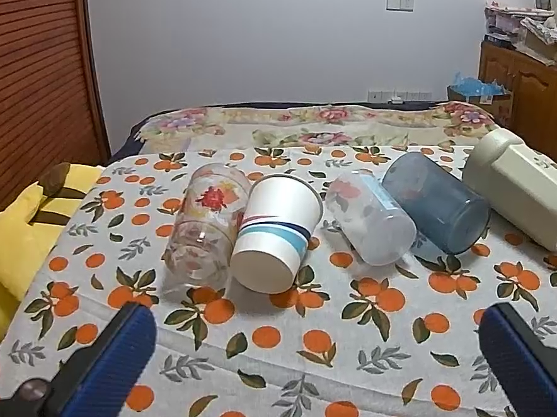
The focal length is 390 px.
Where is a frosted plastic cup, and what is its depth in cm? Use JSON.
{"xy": [370, 224], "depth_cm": 32.4}
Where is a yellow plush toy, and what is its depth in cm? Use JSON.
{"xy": [0, 248], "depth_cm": 41.9}
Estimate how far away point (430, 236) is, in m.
0.351
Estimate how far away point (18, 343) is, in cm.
22.8
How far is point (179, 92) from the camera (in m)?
2.224
